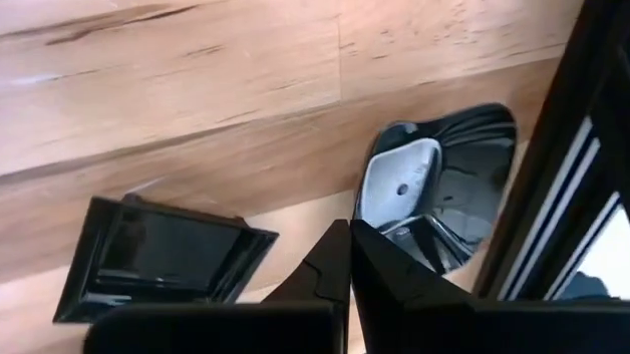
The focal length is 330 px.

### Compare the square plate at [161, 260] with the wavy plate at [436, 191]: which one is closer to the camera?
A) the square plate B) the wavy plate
A

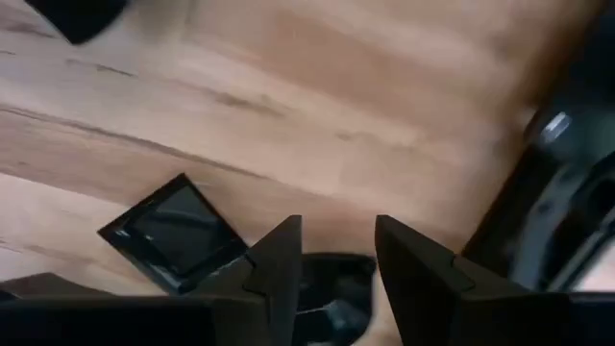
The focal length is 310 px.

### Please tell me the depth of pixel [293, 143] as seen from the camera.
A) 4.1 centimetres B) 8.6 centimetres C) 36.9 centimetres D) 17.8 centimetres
D

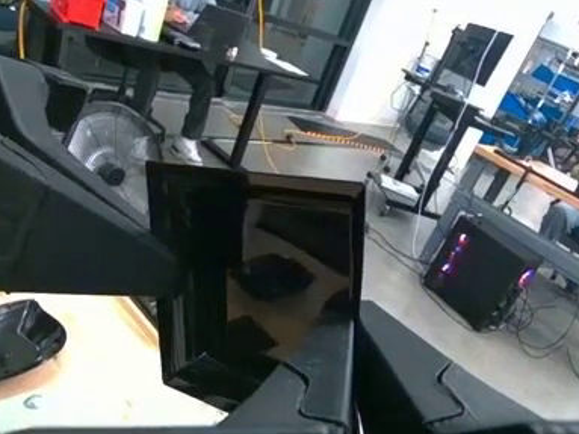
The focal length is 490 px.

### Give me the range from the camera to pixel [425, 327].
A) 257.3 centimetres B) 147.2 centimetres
A

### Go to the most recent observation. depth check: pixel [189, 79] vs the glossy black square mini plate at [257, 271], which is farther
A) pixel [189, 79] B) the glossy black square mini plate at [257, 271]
A

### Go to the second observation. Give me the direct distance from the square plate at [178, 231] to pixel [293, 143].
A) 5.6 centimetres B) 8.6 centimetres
B

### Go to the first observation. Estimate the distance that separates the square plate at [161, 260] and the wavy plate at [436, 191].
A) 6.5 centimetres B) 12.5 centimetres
B

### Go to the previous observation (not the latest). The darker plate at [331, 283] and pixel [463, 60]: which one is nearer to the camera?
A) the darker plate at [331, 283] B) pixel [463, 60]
B

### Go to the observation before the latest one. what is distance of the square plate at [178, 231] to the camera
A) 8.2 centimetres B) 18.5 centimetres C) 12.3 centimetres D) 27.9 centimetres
B

